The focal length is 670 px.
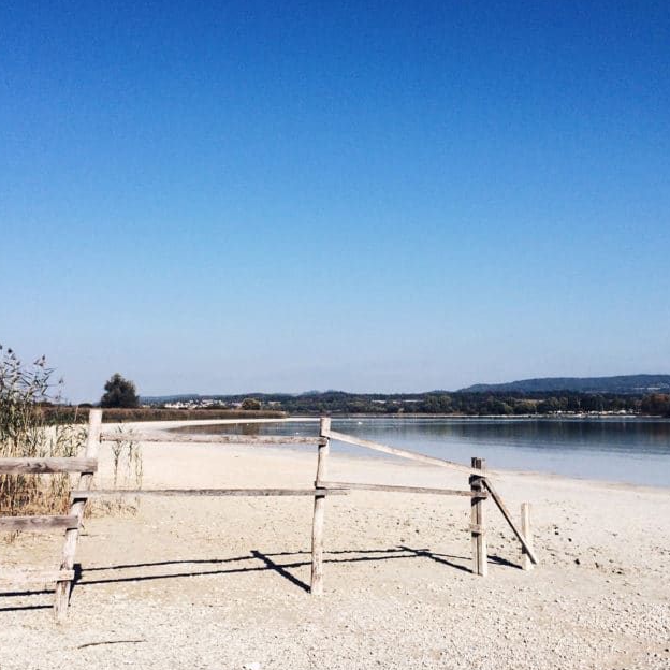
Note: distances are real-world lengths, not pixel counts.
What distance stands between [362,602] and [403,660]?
166 centimetres

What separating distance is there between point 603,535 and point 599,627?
220 inches

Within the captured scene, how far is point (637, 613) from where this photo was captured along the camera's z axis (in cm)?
707

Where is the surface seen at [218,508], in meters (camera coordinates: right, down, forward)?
(-2.34, 3.48, 13.33)

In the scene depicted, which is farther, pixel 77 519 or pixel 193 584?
pixel 193 584

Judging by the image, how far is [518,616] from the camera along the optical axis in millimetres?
6890

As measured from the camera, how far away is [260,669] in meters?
5.31

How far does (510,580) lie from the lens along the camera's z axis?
8402mm

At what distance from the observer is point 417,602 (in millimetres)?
7305

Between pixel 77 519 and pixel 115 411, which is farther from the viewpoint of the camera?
pixel 115 411

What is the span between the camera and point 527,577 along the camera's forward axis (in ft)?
28.2

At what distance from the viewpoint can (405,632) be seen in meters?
6.29

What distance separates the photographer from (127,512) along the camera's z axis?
11.8 metres

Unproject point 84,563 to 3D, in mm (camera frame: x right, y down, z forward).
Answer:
(-3171, 2889, 8401)

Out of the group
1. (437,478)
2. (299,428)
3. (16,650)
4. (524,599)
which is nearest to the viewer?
(16,650)

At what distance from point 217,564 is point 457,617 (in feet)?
11.1

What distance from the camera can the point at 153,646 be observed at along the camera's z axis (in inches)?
226

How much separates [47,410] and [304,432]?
44856mm

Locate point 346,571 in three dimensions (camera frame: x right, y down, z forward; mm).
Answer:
(145, 3048, 8552)

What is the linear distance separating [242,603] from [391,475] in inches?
633

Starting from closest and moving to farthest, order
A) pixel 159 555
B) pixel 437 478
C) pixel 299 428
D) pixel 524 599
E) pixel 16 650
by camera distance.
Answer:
pixel 16 650, pixel 524 599, pixel 159 555, pixel 437 478, pixel 299 428

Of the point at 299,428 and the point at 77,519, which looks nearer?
the point at 77,519

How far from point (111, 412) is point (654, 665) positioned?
210 feet
